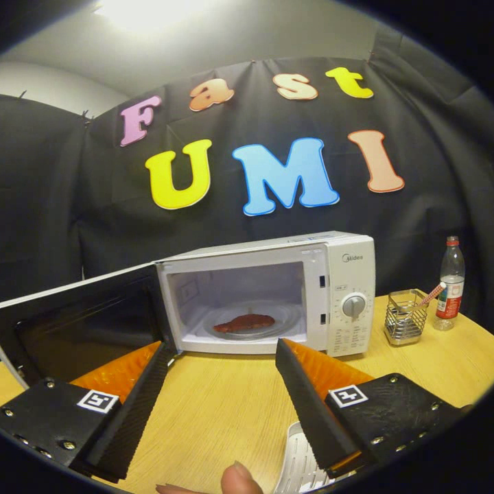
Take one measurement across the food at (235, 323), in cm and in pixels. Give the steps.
Physical span ≈ 13.0 cm
Opposite edges: (213, 327), (272, 318)
Apparent span = √((272 - 213)² + (327 - 318)²) = 60 px
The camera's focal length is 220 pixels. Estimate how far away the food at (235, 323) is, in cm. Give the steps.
Distance = focal length · physical span / apparent span = 220 · 13.0 / 60 = 47.7 cm
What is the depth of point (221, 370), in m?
0.355
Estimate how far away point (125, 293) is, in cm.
29.7
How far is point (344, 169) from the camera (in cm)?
62.1
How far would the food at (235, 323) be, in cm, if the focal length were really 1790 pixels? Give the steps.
Distance = focal length · physical span / apparent span = 1790 · 13.0 / 60 = 387.8 cm
